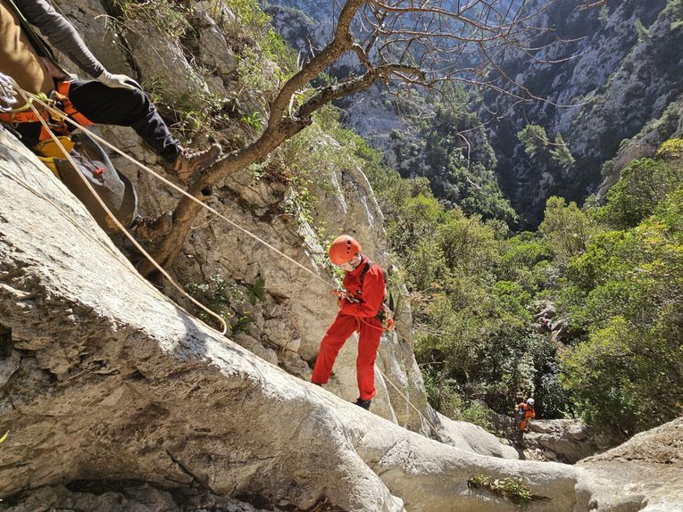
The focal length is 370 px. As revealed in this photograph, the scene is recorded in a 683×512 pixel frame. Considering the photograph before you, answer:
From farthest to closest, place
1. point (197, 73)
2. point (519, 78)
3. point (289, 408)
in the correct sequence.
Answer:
point (519, 78)
point (197, 73)
point (289, 408)

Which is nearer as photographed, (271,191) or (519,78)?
(271,191)

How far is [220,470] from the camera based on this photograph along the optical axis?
2044 millimetres

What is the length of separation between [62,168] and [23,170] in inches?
66.8

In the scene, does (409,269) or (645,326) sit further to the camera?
(409,269)

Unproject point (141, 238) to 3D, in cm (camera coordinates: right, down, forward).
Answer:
(-234, -20, 453)

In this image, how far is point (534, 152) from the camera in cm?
7081

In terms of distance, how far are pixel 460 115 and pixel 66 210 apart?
3339 millimetres

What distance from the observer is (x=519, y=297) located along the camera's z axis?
33547 mm

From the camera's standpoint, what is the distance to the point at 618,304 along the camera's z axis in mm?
14824

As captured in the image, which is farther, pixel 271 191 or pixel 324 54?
pixel 271 191

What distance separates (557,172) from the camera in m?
66.9

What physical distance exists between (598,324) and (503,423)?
6888 mm

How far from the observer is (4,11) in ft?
10.0

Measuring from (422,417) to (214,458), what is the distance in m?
7.40

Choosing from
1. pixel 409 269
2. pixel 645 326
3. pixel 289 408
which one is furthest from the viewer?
pixel 409 269

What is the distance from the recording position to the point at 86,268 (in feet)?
6.00

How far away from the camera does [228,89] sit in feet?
20.5

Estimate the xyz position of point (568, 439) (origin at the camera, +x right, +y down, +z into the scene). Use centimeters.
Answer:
(1023, 826, 1634)

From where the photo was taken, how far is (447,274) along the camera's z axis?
77.5ft

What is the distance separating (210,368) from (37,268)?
85 cm

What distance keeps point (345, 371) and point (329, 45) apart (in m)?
4.72

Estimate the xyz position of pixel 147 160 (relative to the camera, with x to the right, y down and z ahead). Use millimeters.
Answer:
(-2516, -1253, 5021)
